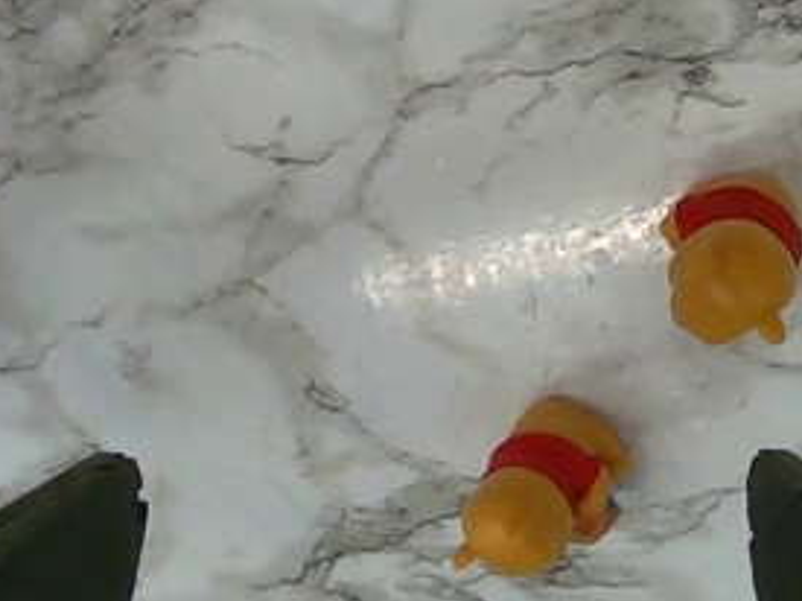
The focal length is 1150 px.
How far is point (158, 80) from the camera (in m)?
0.30
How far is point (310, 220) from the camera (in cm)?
30.0
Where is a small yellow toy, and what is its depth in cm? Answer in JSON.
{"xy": [546, 494], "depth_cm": 26.8}
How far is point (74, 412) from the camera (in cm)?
35.8
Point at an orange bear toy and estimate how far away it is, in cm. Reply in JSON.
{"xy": [733, 231], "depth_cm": 22.5}
